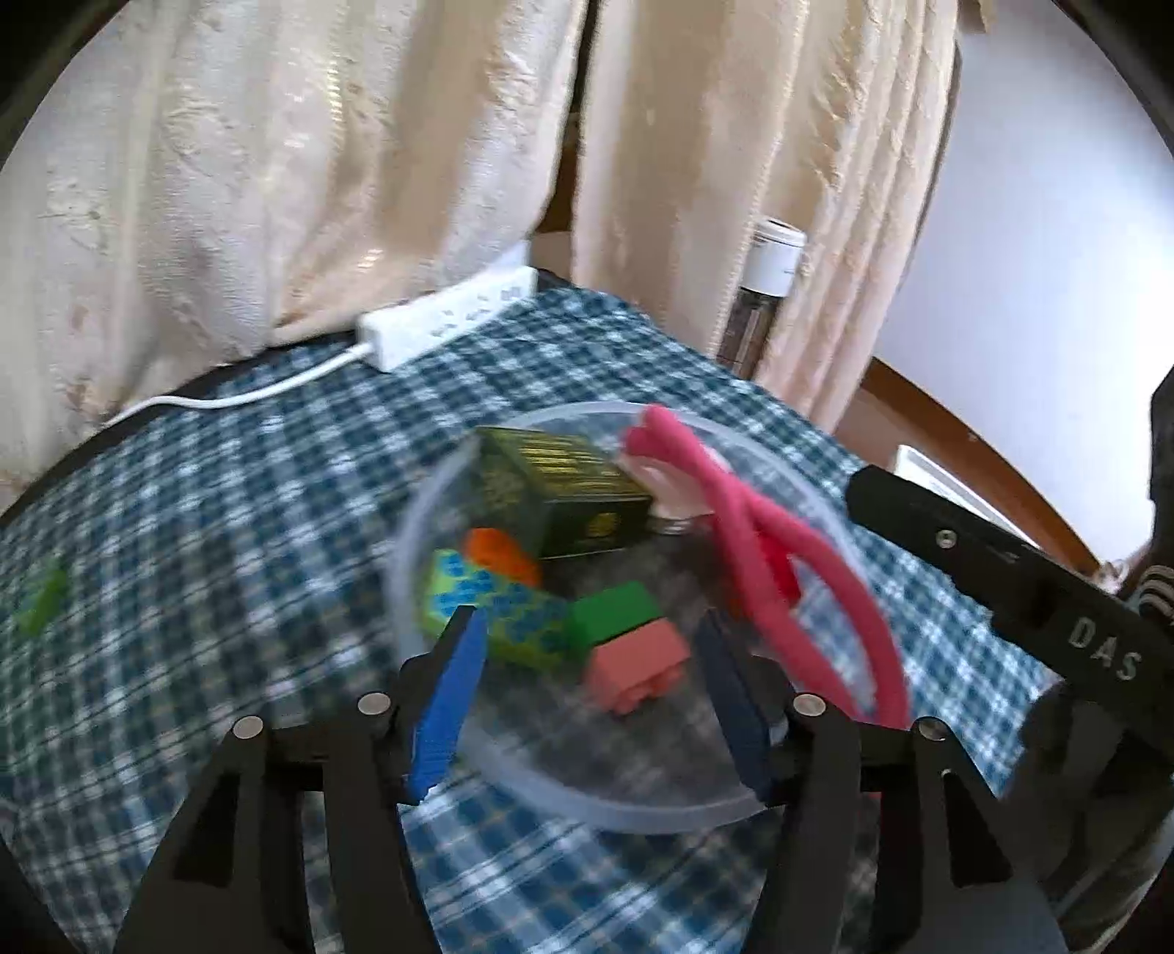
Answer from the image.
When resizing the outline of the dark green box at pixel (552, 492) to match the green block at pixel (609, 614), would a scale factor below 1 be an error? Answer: No
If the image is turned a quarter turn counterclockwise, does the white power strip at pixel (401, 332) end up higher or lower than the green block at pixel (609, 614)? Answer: Lower
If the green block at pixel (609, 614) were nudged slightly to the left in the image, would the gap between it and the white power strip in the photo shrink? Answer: Yes
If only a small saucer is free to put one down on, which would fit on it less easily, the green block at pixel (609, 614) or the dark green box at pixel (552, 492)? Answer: The dark green box
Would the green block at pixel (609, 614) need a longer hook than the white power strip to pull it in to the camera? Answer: No
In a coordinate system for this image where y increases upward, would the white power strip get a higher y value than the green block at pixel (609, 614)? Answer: Yes
